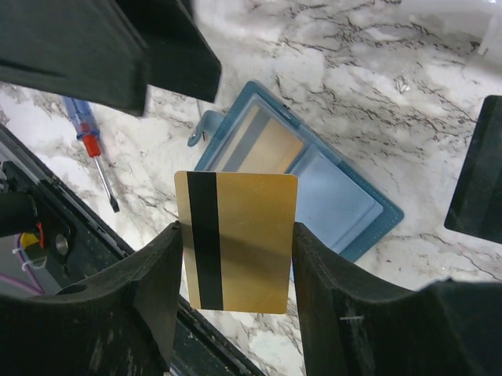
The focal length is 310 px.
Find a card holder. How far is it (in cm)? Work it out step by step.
Location: (260, 137)
Endpoints: (210, 111), (368, 248)
Apparent size = sqrt((368 - 210)**2 + (248 - 111)**2) = 209 px
Physical size ~ 17.8 cm
Distance from the camera = focal length * physical size / apparent size = 310 * 17.8 / 209 = 26.4 cm
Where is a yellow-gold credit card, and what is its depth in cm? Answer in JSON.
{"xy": [236, 215], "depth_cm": 14.0}
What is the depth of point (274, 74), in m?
0.246
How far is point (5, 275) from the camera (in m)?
0.549
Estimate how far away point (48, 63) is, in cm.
6.3
